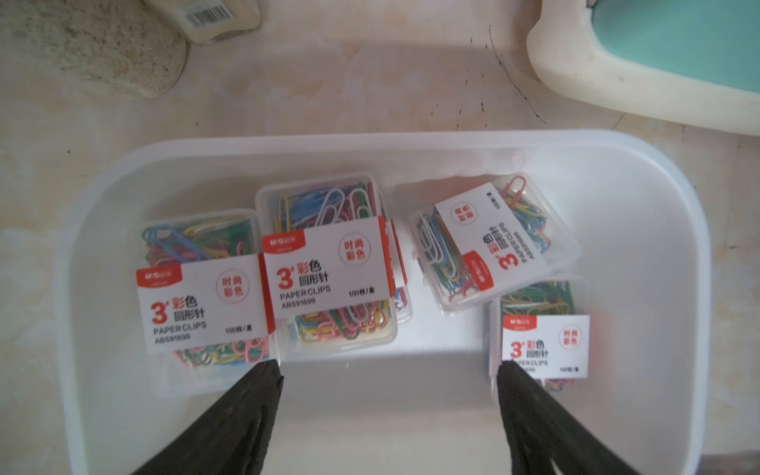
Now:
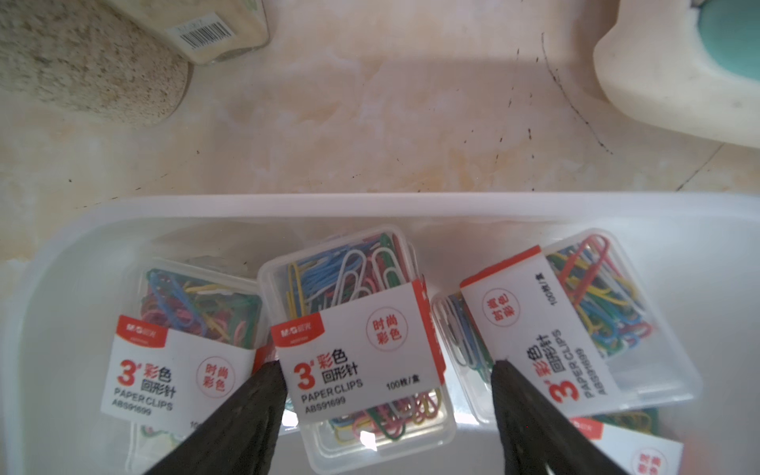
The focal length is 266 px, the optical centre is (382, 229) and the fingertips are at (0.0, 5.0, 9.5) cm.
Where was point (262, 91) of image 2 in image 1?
[256, 69]
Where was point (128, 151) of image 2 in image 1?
[127, 122]
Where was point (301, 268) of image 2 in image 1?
[290, 201]
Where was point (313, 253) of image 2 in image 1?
[301, 187]
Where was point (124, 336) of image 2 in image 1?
[146, 285]
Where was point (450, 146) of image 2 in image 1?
[419, 117]
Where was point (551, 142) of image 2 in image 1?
[499, 114]
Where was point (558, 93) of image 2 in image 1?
[503, 74]
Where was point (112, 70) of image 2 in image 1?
[125, 43]
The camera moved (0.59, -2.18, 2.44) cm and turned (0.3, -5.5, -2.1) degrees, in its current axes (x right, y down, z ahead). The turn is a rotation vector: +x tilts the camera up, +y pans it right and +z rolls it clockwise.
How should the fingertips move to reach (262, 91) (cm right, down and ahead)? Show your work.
Match in image 1: (256, 69)
Lens distortion: small
Corrected for the turn = (256, 69) rotated by (-0.3, 5.5, 2.1) degrees = (292, 73)
Disparity in x = 292 - 262 = 30 px
Pixels from centre = 292 - 382 = -90 px
Depth = (focal length * move right - pixels from centre * move ahead) / disparity = (266 * 0.59 - (-90) * 2.44) / 30 = (156.94 - (-219.6)) / 30 = 376.54 / 30 = 12.6 cm
Right of the camera ~ -5.7 cm
Down from the camera ~ -6.1 cm
Offset = (right, down, depth) - fingertips = (-5.7, -6.1, 12.6) - (0.0, 5.0, 9.5) = (-5.7, -11.1, 3.1) cm
Between the fingers? no
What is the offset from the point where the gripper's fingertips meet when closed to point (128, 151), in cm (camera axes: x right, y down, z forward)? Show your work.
Match in image 1: (127, 122)
Lens distortion: small
Corrected for the turn = (127, 122) rotated by (-0.3, 5.5, 2.1) degrees = (176, 124)
Disparity in x = 176 - 128 = 48 px
Pixels from centre = 176 - 382 = -206 px
Depth = (focal length * move right - pixels from centre * move ahead) / disparity = (266 * 0.59 - (-206) * 2.44) / 48 = (156.94 - (-502.64)) / 48 = 659.58 / 48 = 13.7 cm
Right of the camera ~ -13.2 cm
Down from the camera ~ -3.8 cm
Offset = (right, down, depth) - fingertips = (-13.2, -3.8, 13.7) - (0.0, 5.0, 9.5) = (-13.2, -8.8, 4.2) cm
Between the fingers? no
